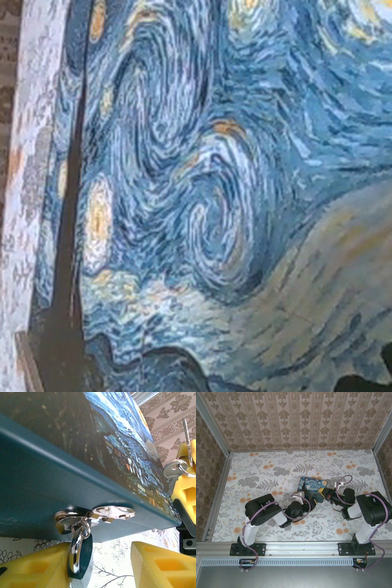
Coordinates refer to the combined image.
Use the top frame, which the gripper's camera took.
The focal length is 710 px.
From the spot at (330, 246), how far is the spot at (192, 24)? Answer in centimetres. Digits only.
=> 5.5
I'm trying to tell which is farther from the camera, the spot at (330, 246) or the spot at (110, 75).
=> spot at (110, 75)
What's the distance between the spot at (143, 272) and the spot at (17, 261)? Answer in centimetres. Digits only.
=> 53.4
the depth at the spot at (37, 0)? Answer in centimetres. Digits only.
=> 68.8
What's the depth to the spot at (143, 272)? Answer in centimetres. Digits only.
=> 13.0
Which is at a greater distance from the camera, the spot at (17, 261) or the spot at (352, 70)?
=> spot at (17, 261)
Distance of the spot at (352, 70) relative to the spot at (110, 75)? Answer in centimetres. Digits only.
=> 8.1
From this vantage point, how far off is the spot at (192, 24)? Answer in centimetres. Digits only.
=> 12.3
